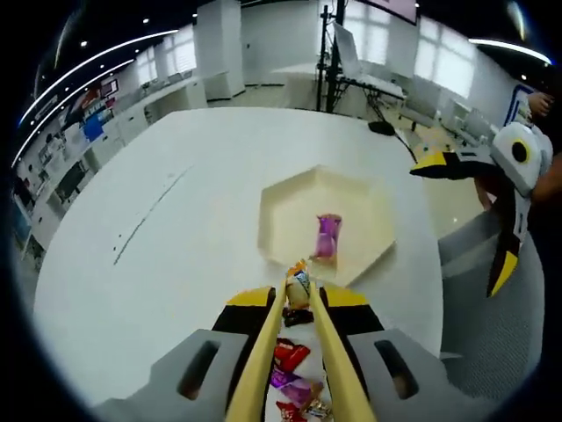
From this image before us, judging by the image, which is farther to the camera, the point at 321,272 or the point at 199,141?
the point at 199,141

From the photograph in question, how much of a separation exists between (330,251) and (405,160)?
37.0 centimetres

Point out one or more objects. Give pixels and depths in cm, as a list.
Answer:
- purple packet [327,236]: 25.1 cm
- cream hexagonal tray [281,224]: 28.8 cm
- small wrapped snack [299,283]: 12.8 cm

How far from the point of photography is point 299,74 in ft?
5.33

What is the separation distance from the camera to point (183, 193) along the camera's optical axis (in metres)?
0.34

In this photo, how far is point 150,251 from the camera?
0.814 feet

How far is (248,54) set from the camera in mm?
3255

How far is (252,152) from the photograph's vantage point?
0.44 metres

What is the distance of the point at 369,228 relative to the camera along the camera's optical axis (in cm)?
28.0

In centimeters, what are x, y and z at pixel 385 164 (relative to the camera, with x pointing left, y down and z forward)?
(-22.4, -10.6, 41.1)

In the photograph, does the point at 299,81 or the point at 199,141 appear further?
the point at 299,81

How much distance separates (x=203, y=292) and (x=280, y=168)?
28.4 centimetres

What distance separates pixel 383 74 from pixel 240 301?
4557 millimetres

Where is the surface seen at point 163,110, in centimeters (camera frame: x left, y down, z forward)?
(217.3, -161.1, 217.7)

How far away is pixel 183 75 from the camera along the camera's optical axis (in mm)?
2976

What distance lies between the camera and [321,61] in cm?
119.6

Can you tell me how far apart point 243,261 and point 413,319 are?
0.26m

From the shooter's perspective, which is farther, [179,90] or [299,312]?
[179,90]
